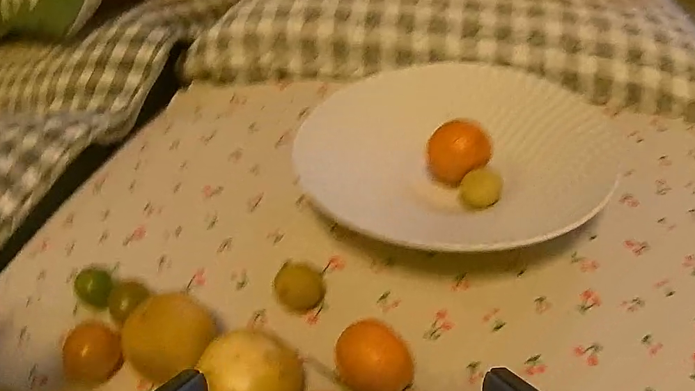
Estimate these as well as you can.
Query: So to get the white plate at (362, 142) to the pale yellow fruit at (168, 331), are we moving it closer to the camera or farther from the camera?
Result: Closer.
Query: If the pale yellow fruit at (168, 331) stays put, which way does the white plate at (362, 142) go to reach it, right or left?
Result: Left.
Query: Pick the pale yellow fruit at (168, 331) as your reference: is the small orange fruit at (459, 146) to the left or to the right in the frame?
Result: Right.
